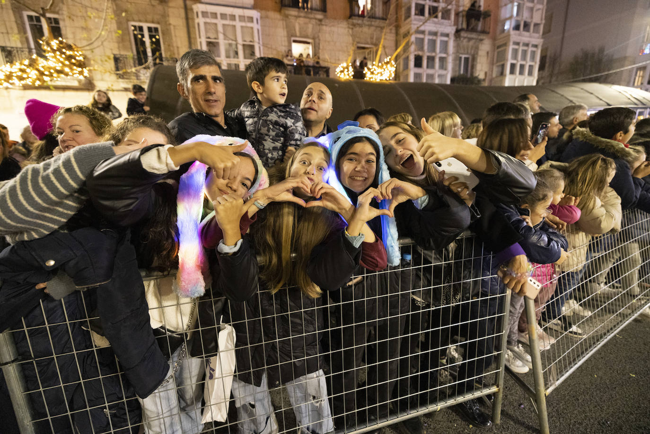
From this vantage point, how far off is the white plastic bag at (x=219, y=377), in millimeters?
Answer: Approx. 1225 millimeters.
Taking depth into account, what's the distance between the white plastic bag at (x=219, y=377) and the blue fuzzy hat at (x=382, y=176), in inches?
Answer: Approx. 36.6 inches.
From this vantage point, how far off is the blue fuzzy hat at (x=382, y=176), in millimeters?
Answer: Approx. 1331 millimeters.
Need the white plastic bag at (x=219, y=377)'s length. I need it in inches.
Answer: Approx. 13.4 inches.
